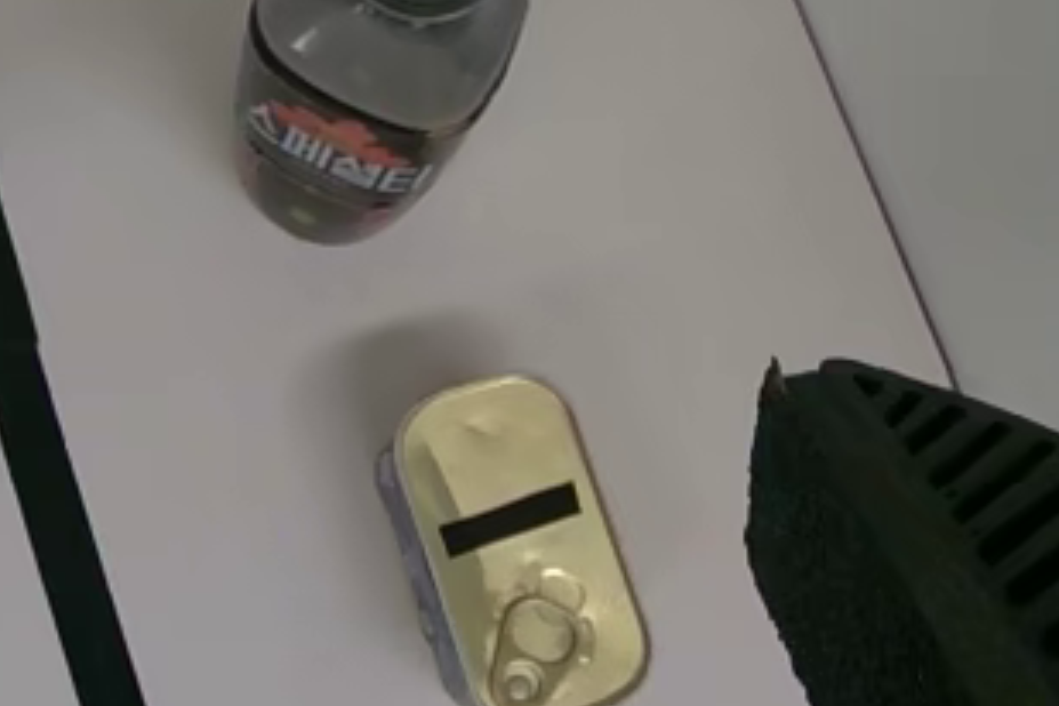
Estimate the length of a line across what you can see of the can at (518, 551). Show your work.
Actual size ≈ 6.0 cm
Endpoints: (413, 587), (608, 522)
Apparent size = √((608 − 413)² + (587 − 522)²) = 206 px
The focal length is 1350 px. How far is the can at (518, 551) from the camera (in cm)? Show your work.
Depth = focal length × actual size ÷ apparent size = 1350 × 6.0 ÷ 206 = 39.3 cm
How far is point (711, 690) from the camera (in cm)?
43.9
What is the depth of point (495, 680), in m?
0.381
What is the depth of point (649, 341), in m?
0.464
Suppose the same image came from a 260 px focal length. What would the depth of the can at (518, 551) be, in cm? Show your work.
Depth = focal length × actual size ÷ apparent size = 260 × 6.0 ÷ 206 = 7.6 cm
